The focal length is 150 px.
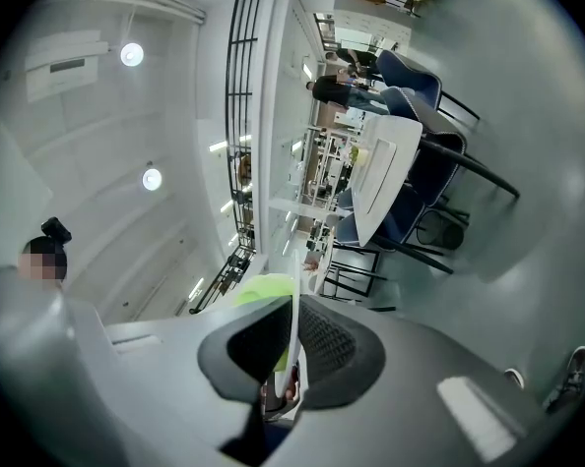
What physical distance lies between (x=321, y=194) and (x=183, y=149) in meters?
4.239

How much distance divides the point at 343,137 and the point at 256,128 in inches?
76.30

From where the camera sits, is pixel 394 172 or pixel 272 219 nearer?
pixel 394 172

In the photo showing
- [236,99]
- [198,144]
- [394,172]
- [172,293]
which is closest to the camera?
[394,172]

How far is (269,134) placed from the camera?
2.913m

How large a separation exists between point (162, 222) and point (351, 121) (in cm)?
722.8

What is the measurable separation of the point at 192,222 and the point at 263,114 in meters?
4.390

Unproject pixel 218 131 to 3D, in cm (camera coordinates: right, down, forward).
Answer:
(-205.7, -276.2, 330.5)

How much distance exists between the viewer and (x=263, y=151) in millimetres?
3213

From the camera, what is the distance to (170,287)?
456.2cm

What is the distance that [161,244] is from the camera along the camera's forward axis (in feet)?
12.893

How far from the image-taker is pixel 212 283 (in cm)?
496.0

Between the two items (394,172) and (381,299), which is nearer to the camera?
(394,172)

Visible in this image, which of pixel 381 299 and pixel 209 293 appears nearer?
pixel 381 299

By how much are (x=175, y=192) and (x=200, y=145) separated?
1.629m

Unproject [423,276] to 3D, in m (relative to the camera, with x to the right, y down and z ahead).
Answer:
(1.154, 0.402, 1.033)

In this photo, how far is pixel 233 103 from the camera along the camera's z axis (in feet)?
8.849

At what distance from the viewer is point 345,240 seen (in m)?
1.006

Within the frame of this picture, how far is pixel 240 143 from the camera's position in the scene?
3.404 metres

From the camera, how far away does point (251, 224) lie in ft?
17.146

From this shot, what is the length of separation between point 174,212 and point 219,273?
8.730 feet

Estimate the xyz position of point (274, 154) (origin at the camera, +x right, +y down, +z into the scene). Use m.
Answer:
(-0.481, -2.028, 3.529)

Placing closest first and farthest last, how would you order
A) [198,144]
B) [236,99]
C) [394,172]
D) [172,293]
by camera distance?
[394,172] → [236,99] → [198,144] → [172,293]
